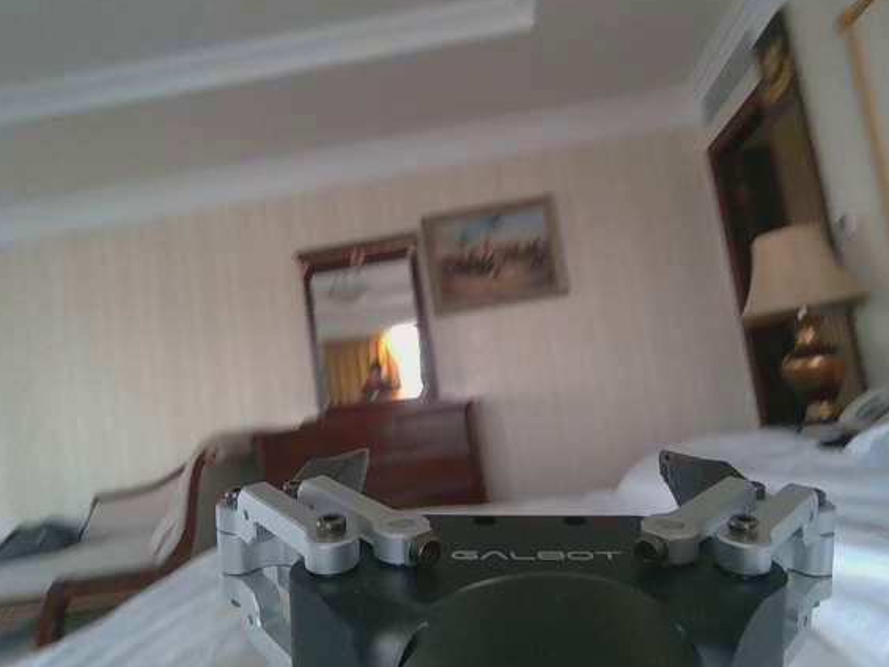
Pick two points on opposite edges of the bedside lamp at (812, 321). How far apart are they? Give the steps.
Actual size ≈ 55.5 cm
Opposite edges: (761, 237), (844, 372)
Apparent size = √((844 − 761)² + (372 − 237)²) = 158 px
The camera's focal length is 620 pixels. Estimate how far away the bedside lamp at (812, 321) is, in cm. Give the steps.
Distance from the camera = focal length × actual size / apparent size = 620 × 55.5 / 158 = 217.8 cm
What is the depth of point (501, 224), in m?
3.563
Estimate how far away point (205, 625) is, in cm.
91.2
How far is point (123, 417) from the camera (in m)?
3.566
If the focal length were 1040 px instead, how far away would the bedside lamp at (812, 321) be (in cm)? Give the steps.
Distance from the camera = focal length × actual size / apparent size = 1040 × 55.5 / 158 = 365.3 cm
